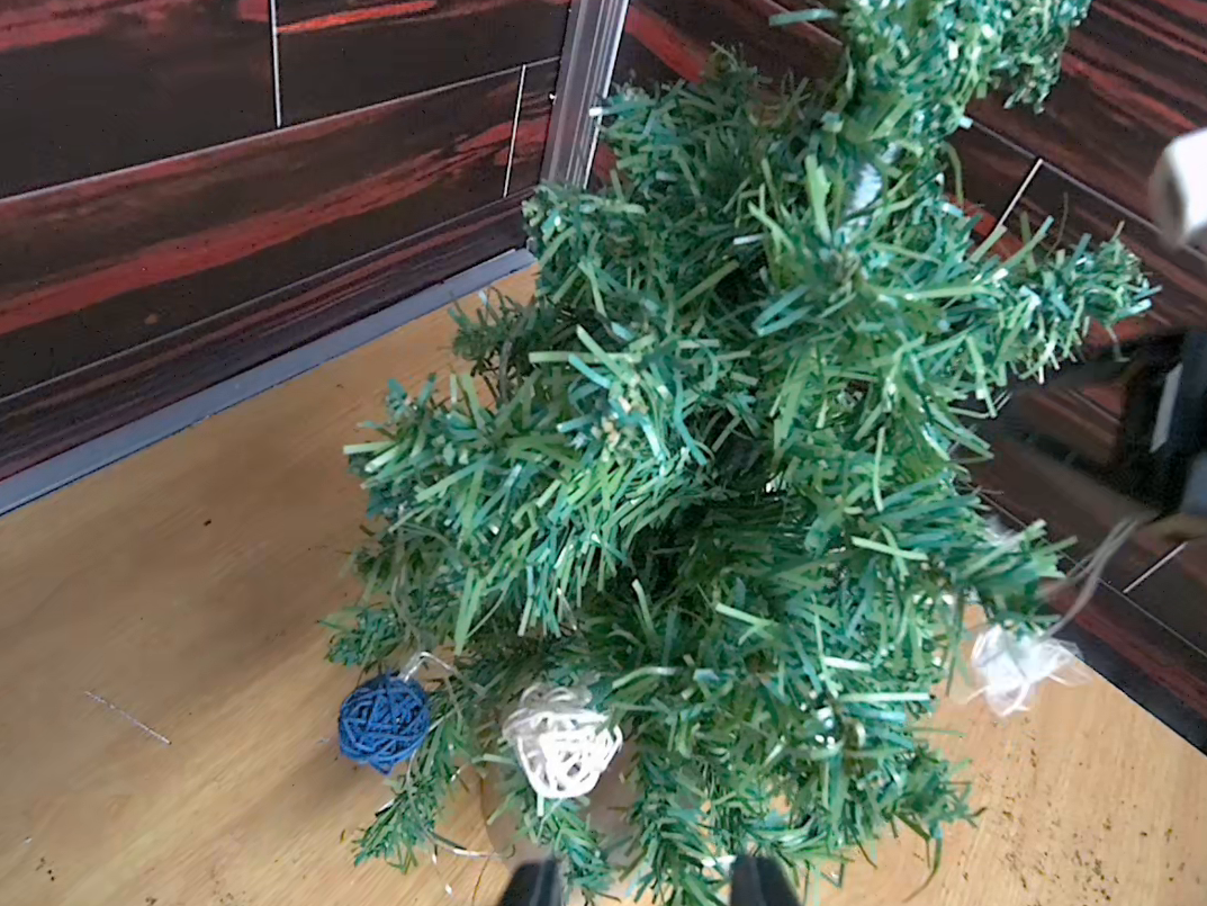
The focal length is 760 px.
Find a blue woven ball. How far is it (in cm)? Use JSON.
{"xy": [386, 710], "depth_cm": 25.7}
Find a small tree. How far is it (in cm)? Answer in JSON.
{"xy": [678, 513], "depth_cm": 20.1}
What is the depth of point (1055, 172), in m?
0.485
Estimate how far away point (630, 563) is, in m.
0.205
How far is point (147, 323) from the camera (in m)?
0.462
